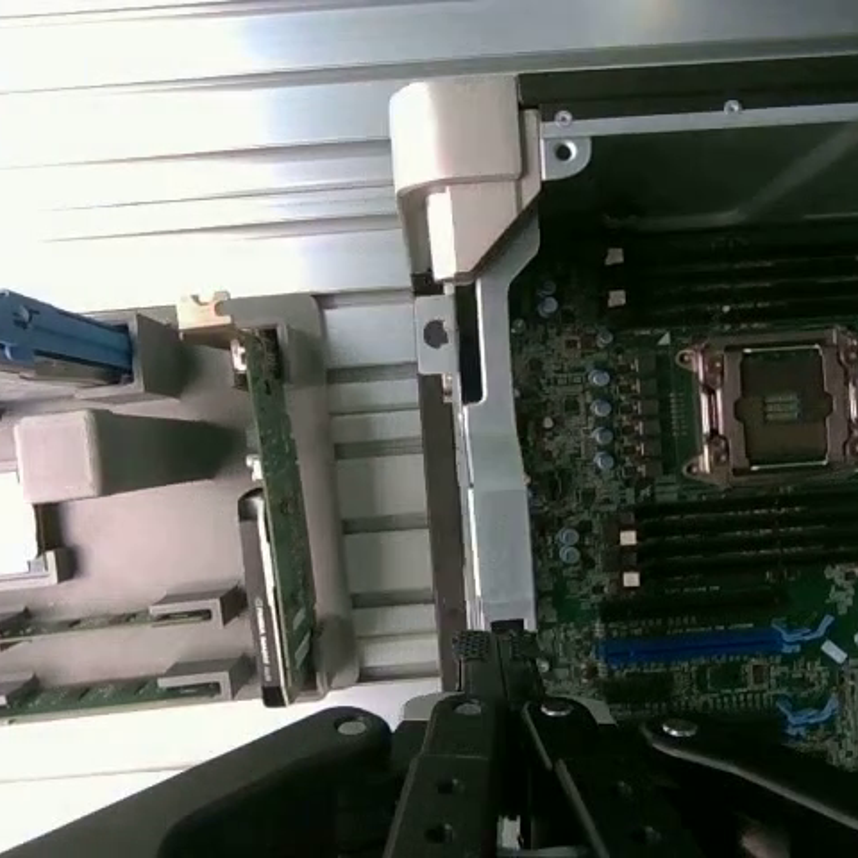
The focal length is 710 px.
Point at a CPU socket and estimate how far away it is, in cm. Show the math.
Position in the image: (780, 394)
Opposite edges: (773, 334), (784, 482)
Size in pixels = √((784 − 773)² + (482 − 334)²) = 148 px
True size ≈ 7.5 cm
Depth = focal length × true size ÷ size in pixels = 710 × 7.5 ÷ 148 = 36.0 cm
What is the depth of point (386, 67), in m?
0.370
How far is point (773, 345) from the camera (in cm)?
35.3
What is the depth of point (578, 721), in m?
0.103
